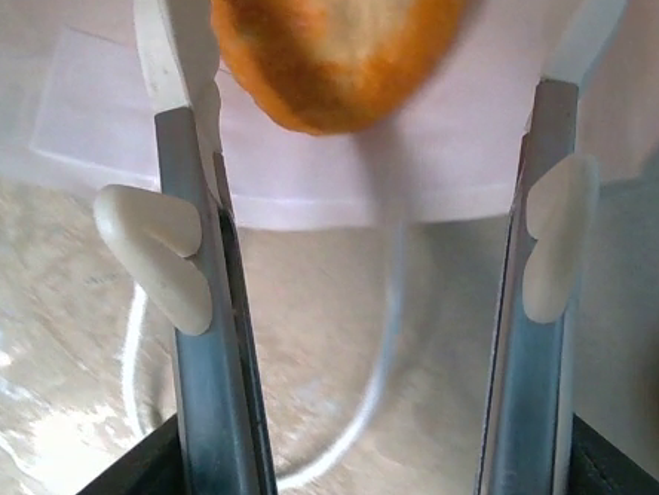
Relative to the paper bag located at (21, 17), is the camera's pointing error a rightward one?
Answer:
yes
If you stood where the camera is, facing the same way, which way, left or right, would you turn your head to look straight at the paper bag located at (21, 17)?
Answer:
left
